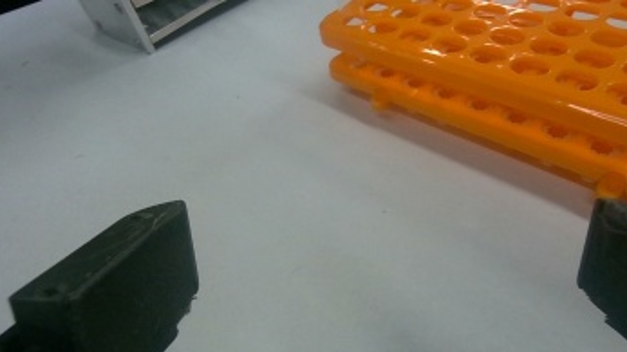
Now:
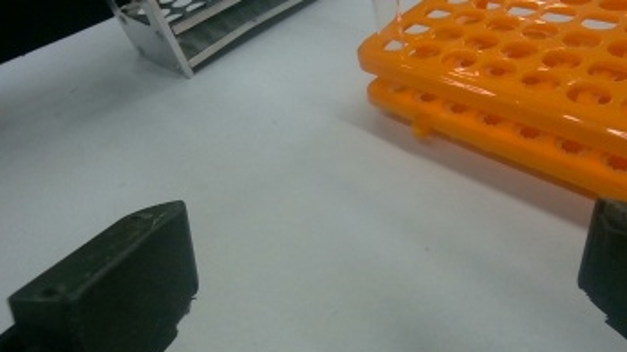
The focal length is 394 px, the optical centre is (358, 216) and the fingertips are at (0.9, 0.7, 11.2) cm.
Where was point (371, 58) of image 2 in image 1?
[335, 34]
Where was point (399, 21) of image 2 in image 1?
[360, 1]
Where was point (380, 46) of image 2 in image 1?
[342, 22]
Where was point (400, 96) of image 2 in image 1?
[361, 71]
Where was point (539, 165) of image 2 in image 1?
[494, 136]
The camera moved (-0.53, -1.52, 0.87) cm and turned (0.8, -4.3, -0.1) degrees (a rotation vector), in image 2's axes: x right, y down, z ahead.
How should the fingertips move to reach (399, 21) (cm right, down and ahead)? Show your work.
Same point in image 1: (360, 1)
Lens distortion: small, but the point shifts too little to triangulate reliably
Depth ≈ 22.5 cm
Right of the camera = (x − centre x) × depth / focal length = (399 − 358) × 22.5 / 394 = 2.3 cm
Down from the camera = (y − centre y) × depth / focal length = (21 − 216) × 22.5 / 394 = -11.1 cm
From the fingertips = (right, down, depth) − fingertips = (2.3, -11.1, 22.5) − (0.9, 0.7, 11.2) = (1.4, -11.8, 11.3) cm
If I closed now, would that point be between the fingertips? no
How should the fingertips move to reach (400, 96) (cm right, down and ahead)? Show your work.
Same point in image 1: (361, 71)
Lens distortion: small
Corrected for the turn = (361, 71) rotated by (-0.8, 4.3, 0.1) degrees = (391, 77)
Parallax in y = 77 − 96 = -19 px
Pixels from centre = 77 − 216 = -139 px
Depth = (focal length × move down − pixels from centre × move ahead) / parallax = (394 × (-1.52) − (-139) × 0.87) / (-19) = (-598.88 − (-120.93)) / (-19) = -477.95 / (-19) = 25.2 cm
Right of the camera = (x − centre x) × depth / focal length = (400 − 358) × 25.2 / 394 = 2.7 cm
Down from the camera = (y − centre y) × depth / focal length = (96 − 216) × 25.2 / 394 = -7.7 cm
From the fingertips = (right, down, depth) − fingertips = (2.7, -7.7, 25.2) − (0.9, 0.7, 11.2) = (1.8, -8.4, 14.0) cm
If I closed now, would that point be between the fingertips? no
